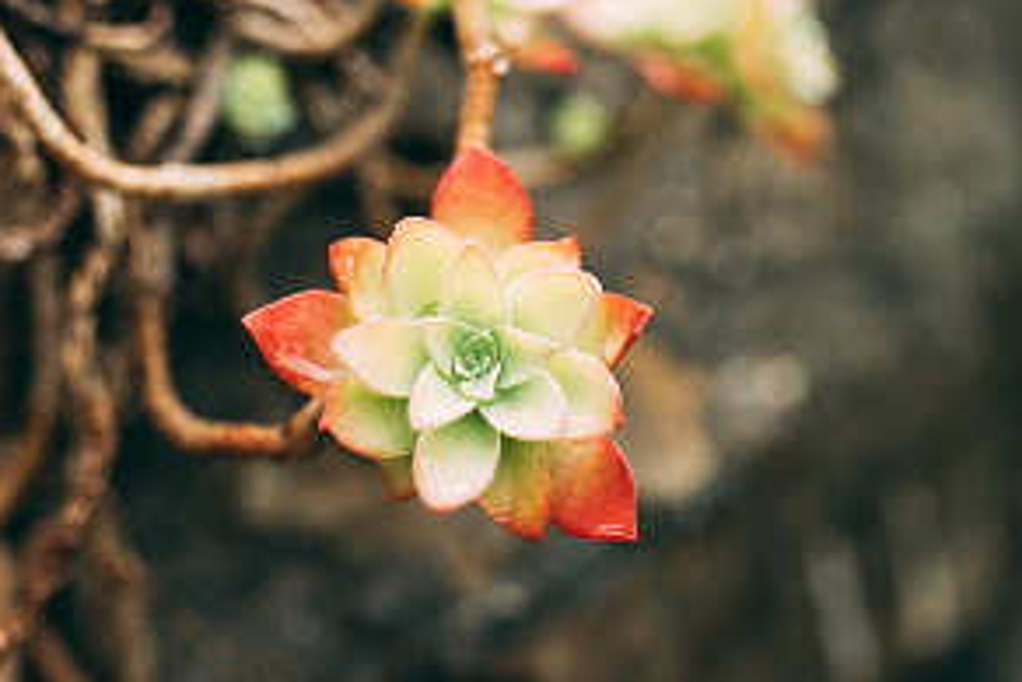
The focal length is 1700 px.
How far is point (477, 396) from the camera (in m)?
0.23
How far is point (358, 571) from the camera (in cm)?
34.0
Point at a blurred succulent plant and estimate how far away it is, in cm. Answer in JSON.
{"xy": [715, 26], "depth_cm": 32.2}
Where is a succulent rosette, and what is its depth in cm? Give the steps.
Pixel: (470, 361)
Endpoints: (337, 243), (635, 515)
Size in the image = sqrt((635 - 337)**2 + (515 - 243)**2) = 403 px
True size ~ 5.4 cm
Distance = focal length * true size / size in the image = 1700 * 5.4 / 403 = 22.8 cm
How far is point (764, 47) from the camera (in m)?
0.33
